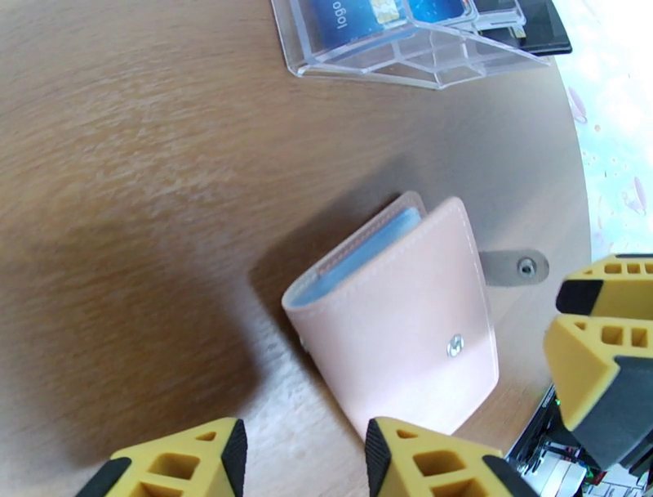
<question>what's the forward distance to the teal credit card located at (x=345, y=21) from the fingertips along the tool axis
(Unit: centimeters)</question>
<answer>6.6 cm along the approach axis.</answer>
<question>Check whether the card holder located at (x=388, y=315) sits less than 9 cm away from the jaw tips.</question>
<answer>yes</answer>
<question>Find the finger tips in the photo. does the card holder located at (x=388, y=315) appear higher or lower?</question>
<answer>In the photo, the card holder located at (x=388, y=315) appears higher than the finger tips.</answer>
